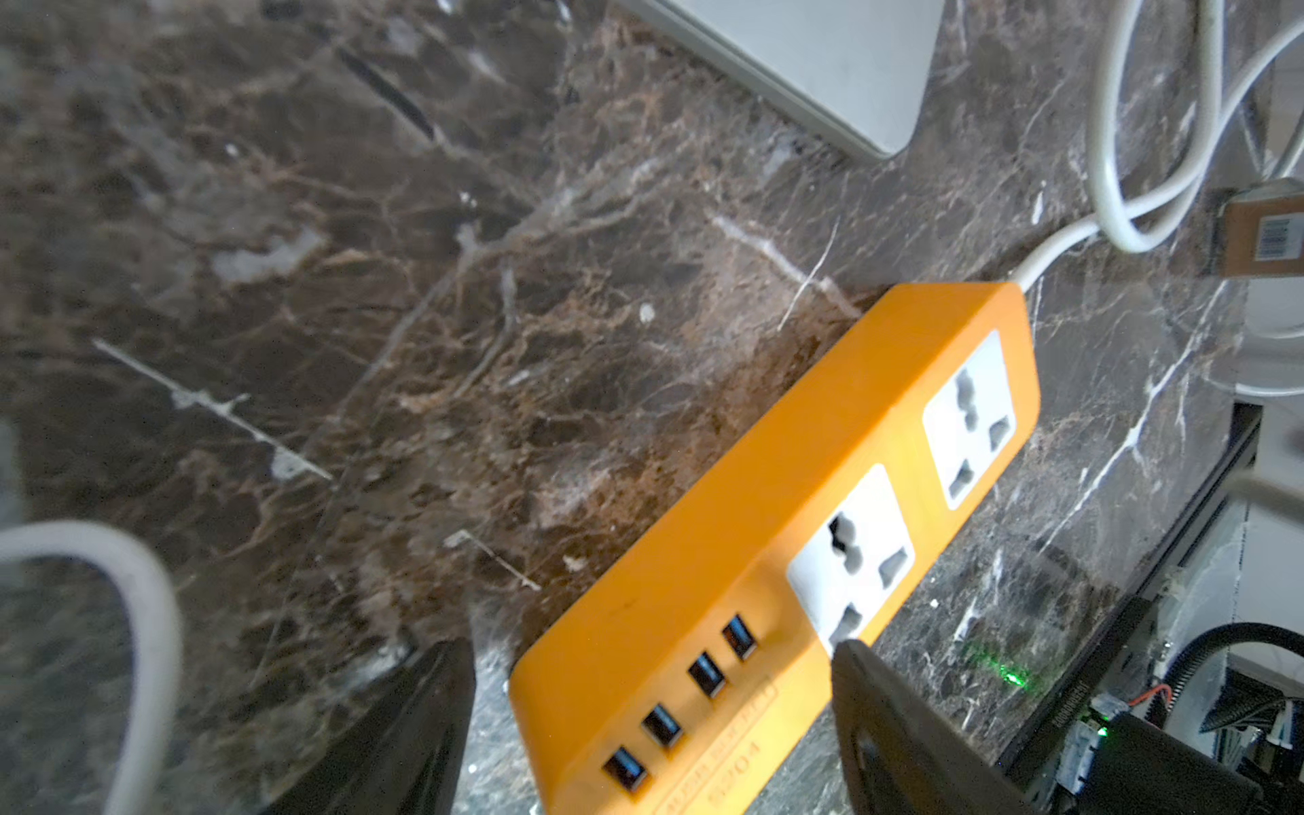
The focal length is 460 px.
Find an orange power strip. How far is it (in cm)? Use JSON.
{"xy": [672, 686], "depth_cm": 8.7}
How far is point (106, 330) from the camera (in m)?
0.066
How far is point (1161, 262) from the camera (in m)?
0.233
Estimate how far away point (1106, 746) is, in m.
0.248
